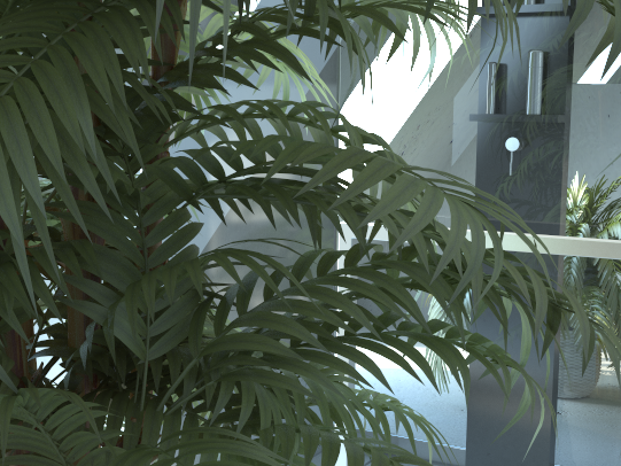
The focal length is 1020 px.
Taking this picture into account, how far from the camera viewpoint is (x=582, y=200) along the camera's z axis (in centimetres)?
188

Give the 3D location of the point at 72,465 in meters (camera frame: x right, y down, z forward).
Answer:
(-0.21, 0.21, 0.90)

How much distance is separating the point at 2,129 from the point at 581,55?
1.42 m

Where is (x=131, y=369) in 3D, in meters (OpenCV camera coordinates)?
(-0.16, 0.12, 0.93)

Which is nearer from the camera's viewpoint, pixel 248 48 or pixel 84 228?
pixel 84 228

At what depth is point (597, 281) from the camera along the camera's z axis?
189 centimetres

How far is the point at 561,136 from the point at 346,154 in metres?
1.32

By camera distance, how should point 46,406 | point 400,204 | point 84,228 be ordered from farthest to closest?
point 46,406
point 84,228
point 400,204

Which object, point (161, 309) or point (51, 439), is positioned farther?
point (161, 309)

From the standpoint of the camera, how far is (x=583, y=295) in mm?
1901

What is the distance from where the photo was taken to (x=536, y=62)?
6.24 feet

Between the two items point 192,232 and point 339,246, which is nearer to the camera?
point 192,232

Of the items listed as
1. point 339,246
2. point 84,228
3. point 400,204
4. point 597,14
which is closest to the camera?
point 400,204

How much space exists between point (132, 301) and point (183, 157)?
0.42 feet

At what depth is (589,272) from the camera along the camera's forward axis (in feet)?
6.21

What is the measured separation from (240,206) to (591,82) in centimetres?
80

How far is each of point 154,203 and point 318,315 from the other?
221mm

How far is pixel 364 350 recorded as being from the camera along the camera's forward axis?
6.98 ft

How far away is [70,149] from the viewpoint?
2.35ft

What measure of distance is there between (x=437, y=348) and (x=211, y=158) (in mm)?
256

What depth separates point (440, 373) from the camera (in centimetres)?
205

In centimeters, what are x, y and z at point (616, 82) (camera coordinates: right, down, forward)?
(55, -27, 184)

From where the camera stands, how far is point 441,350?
34.9 inches
